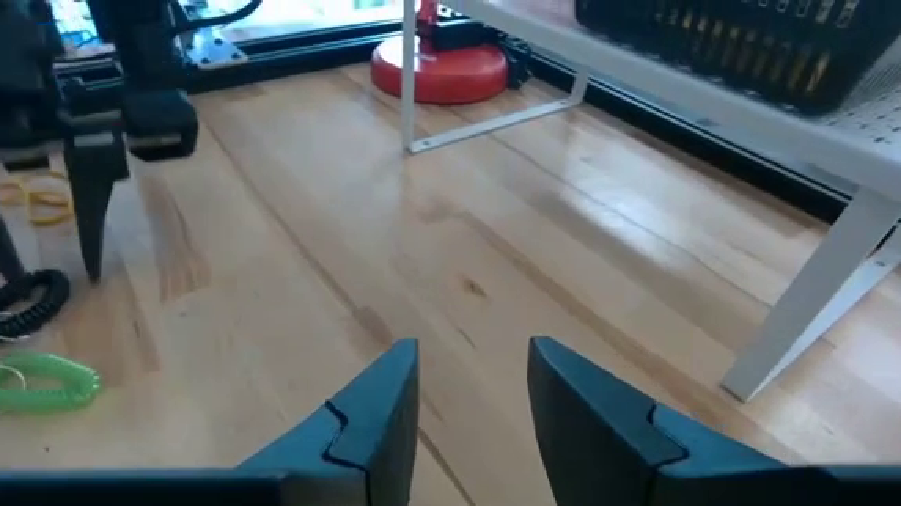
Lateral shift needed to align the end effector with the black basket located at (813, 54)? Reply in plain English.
The lateral move that lines the hand up with the black basket is 12 centimetres right.

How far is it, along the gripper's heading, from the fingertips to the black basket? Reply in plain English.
Looking down the gripper's axis, the fingertips are behind the black basket by 10 centimetres.

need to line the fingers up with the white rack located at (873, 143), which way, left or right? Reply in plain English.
The lateral correction needed for the white rack is to the right.

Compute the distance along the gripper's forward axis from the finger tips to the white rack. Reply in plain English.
The forward offset of the white rack from the gripper's fingertips along the approach axis is 9 centimetres.

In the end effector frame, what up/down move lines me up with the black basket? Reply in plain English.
Aligning the fingers with the black basket, as seen in the wrist camera, takes a vertical move of 7 centimetres up.

